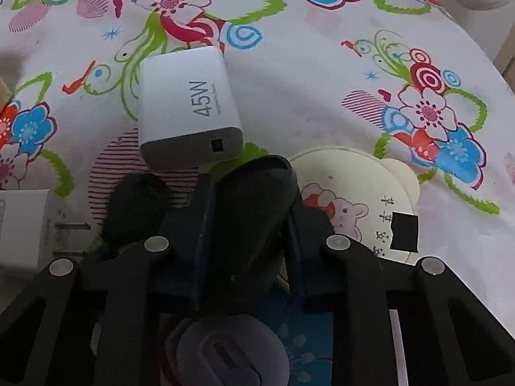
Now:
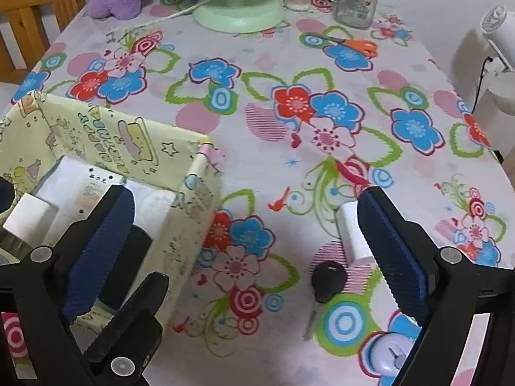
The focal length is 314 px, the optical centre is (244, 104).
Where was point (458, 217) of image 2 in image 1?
[391, 88]
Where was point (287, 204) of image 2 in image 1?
[86, 83]
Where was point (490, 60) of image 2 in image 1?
out of view
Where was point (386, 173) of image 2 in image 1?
[252, 29]
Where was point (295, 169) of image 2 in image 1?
[112, 41]
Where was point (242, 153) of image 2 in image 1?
[58, 36]
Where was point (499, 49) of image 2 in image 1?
out of view
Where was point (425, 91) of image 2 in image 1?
out of view
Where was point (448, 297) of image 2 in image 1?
on the gripper
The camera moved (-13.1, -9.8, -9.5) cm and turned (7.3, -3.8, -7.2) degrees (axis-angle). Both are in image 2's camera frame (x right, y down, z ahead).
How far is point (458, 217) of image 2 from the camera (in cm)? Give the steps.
Match in image 1: (391, 88)
Lens distortion: too large to triangulate
Depth by eye ~ 26.6 cm
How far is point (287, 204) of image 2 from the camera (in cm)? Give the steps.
Match in image 1: (86, 83)
Lens distortion: too large to triangulate
Depth by eye ~ 28.9 cm
